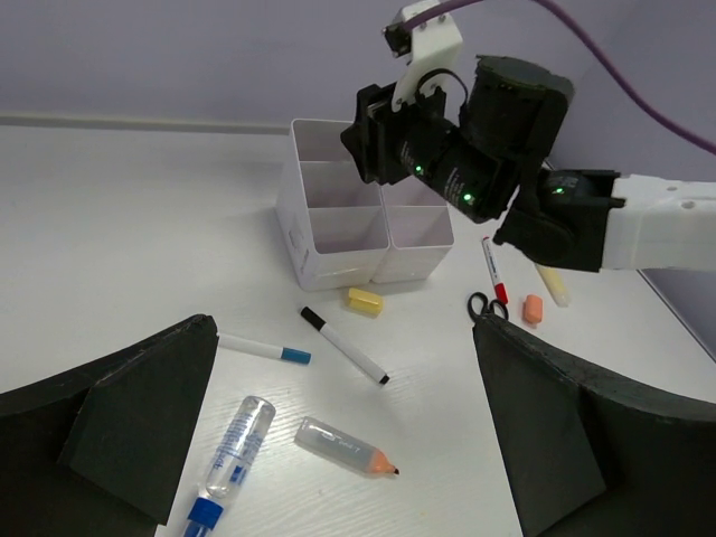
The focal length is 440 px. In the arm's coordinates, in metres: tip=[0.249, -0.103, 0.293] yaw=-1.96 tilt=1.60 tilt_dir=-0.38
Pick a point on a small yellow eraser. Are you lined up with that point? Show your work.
Small yellow eraser: at (369, 302)
Where the gripper would land if it went straight down: (247, 512)
Offset right in the image ≈ 0.105 m
Offset up in the image ≈ 0.227 m
Image right, in the arm's axes = (cos(yaw), sin(yaw)) = (cos(-1.96), sin(-1.96)) = (-0.379, -0.925)
Image up, in the arm's axes = (-sin(yaw), cos(yaw)) = (0.925, -0.379)
Move = offset right · image right + offset up · image up = 0.105 · (-0.379, -0.925) + 0.227 · (0.925, -0.379) = (0.170, -0.183) m
Target = tip + move = (0.249, -0.103) + (0.170, -0.183) = (0.419, -0.286) m
Length of the move = √(0.170² + (-0.183)²) = 0.250 m
Lined up (within 0.02 m)? 0.250 ≥ 0.02, so no
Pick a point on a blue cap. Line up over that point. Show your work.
Blue cap: at (289, 355)
Where the gripper would land if it went straight down: (247, 512)
Offset right in the image ≈ 0.019 m
Offset up in the image ≈ 0.145 m
Image right, in the arm's axes = (cos(yaw), sin(yaw)) = (cos(-1.96), sin(-1.96)) = (-0.379, -0.925)
Image up, in the arm's axes = (-sin(yaw), cos(yaw)) = (0.925, -0.379)
Move = offset right · image right + offset up · image up = 0.019 · (-0.379, -0.925) + 0.145 · (0.925, -0.379) = (0.127, -0.073) m
Target = tip + move = (0.249, -0.103) + (0.127, -0.073) = (0.376, -0.176) m
Length of the move = √(0.127² + (-0.073)²) = 0.146 m
Lined up before the move (within 0.02 m)? 0.146 ≥ 0.02, so no
